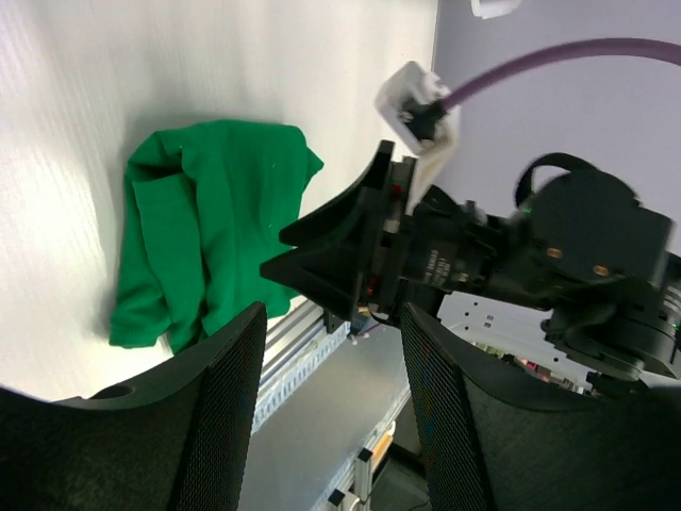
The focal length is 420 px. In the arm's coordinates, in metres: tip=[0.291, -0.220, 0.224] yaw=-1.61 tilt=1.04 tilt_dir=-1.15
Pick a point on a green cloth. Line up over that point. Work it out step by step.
Green cloth: pixel (214, 188)
Spot straight below the gripper: (41, 197)
Error right in the picture ≈ 0.088 m
Error up in the picture ≈ -0.010 m (measured parallel to the ground, though from here the point appears above the landing spot)
Picture right, in the arm's axes = (cos(yaw), sin(yaw)) = (cos(-1.61), sin(-1.61)) = (-0.039, -0.999)
Picture up, in the arm's axes = (-sin(yaw), cos(yaw)) = (0.999, -0.039)
Move = error right × picture right + error up × picture up = 0.088 × (-0.039, -0.999) + (-0.010) × (0.999, -0.039) = (-0.013, -0.088) m
New position = tip + move = (0.291, -0.220) + (-0.013, -0.088) = (0.278, -0.308) m
Length of the move = √((-0.013)² + (-0.088)²) = 0.089 m
Lined up before moving (within 0.02 m)? 0.089 ≥ 0.02, so no
